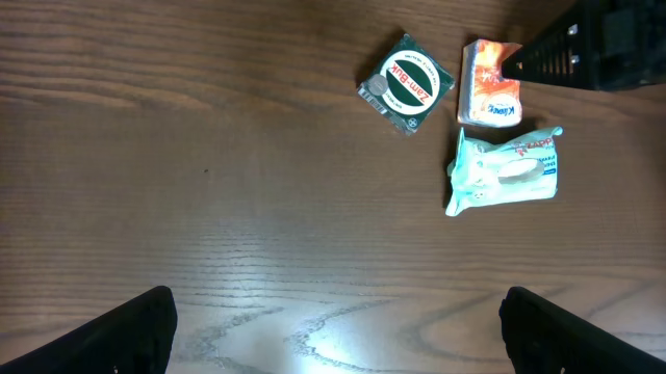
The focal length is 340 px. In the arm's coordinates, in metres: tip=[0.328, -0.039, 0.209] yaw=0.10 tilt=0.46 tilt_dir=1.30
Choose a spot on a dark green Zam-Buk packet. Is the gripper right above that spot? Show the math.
Dark green Zam-Buk packet: pixel (408, 83)
Where the gripper would land: (292, 217)
Gap right in the picture: about 0.100 m
Gap up in the picture: about 0.121 m
Picture right, in the arm's axes = (cos(yaw), sin(yaw)) = (cos(0.10), sin(0.10)) = (0.995, 0.100)
Picture up, in the arm's axes = (-sin(yaw), cos(yaw)) = (-0.100, 0.995)
Move = gap right * picture right + gap up * picture up = 0.100 * (0.995, 0.100) + 0.121 * (-0.100, 0.995) = (0.087, 0.130) m
Goal = tip + move = (0.328, -0.039) + (0.087, 0.130) = (0.415, 0.091) m
Length of the move = sqrt(0.087^2 + 0.130^2) = 0.156 m
Lined up (within 0.02 m)? 0.156 >= 0.02, so no
